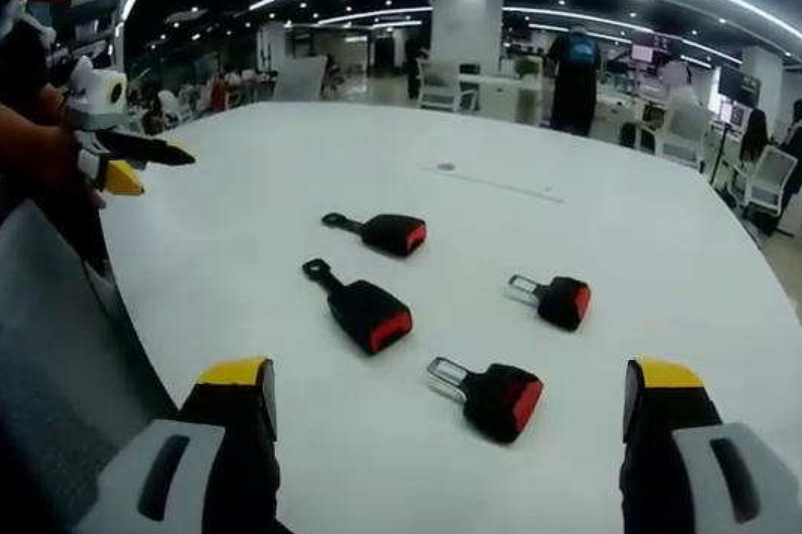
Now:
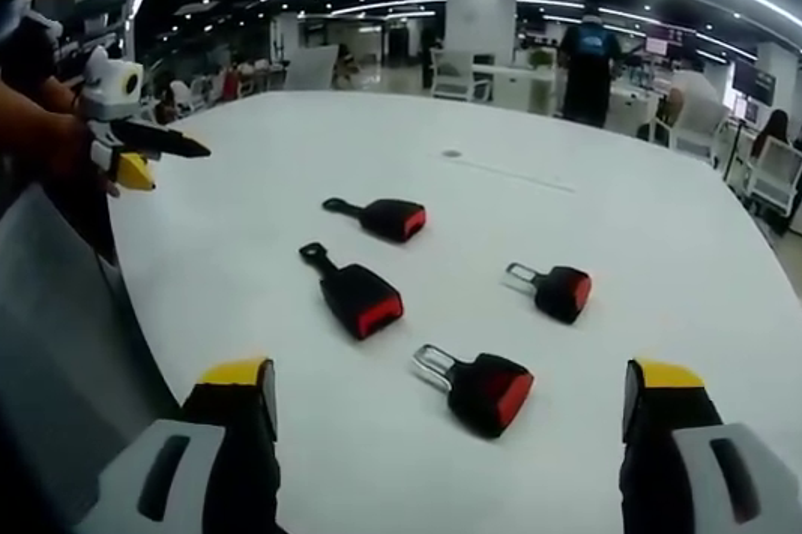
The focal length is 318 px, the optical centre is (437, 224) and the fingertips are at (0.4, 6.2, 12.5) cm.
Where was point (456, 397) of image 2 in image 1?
[472, 407]
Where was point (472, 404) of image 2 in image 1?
[487, 412]
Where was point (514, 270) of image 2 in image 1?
[516, 282]
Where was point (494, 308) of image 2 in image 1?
[498, 319]
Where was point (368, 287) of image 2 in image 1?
[377, 302]
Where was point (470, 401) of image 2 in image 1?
[486, 409]
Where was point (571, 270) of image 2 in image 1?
[570, 280]
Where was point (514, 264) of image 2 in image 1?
[516, 276]
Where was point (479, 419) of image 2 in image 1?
[494, 426]
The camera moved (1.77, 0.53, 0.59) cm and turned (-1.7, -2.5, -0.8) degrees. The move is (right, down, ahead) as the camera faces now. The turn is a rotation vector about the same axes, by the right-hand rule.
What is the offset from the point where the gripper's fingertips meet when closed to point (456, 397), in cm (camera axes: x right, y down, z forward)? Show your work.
Match in image 1: (472, 407)
Lens distortion: significant, but it mostly cancels in the depth
With the camera's turn undone = (472, 407) rotated by (1.7, 2.5, 0.8) degrees = (483, 396)
Disparity in x = 483 - 456 = 27 px
Pixels from centre = 483 - 437 = 46 px
Depth = (focal length * move right - pixels from centre * move ahead) / disparity = (318 * 1.77 - 46 * 0.59) / 27 = (562.86 - 27.14) / 27 = 535.72 / 27 = 19.8 cm
Right of the camera ~ 1.4 cm
Down from the camera ~ 12.0 cm
Offset = (right, down, depth) - fingertips = (1.4, 12.0, 19.8) - (0.4, 6.2, 12.5) = (1.0, 5.8, 7.3) cm
Between the fingers? no
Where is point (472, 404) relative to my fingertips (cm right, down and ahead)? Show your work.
Match in image 1: (487, 412)
Lens distortion: too large to triangulate
Depth ~ 18.4 cm
Right of the camera ~ 2.3 cm
Down from the camera ~ 11.8 cm
Offset = (right, down, depth) - fingertips = (2.3, 11.8, 18.4) - (0.4, 6.2, 12.5) = (1.9, 5.6, 5.9) cm
Between the fingers? no
